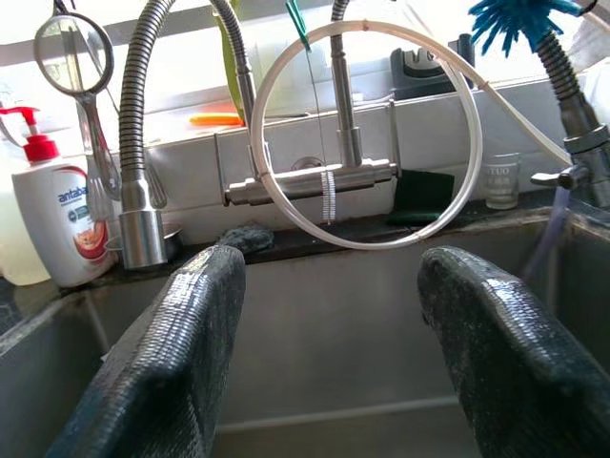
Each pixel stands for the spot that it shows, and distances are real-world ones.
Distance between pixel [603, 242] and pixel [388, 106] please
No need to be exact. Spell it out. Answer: two hundred thirty-nine millimetres
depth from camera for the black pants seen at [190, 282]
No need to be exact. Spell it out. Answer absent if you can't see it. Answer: absent
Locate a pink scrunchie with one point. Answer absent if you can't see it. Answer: absent
